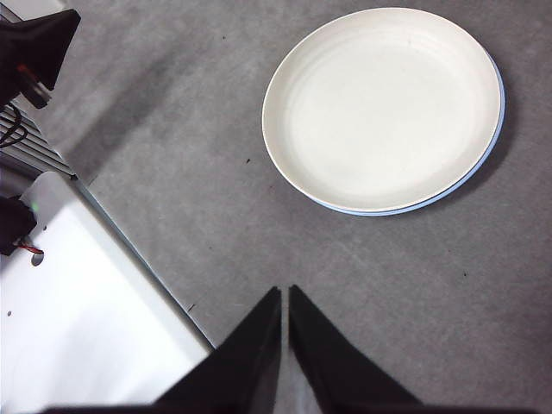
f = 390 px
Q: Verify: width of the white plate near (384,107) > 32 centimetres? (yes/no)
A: No
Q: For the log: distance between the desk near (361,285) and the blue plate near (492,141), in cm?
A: Approximately 15.2 centimetres
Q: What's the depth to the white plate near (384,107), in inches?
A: Approximately 14.5 inches
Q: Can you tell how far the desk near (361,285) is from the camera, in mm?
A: Approximately 327 millimetres
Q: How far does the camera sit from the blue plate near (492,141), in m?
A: Approximately 0.301 metres
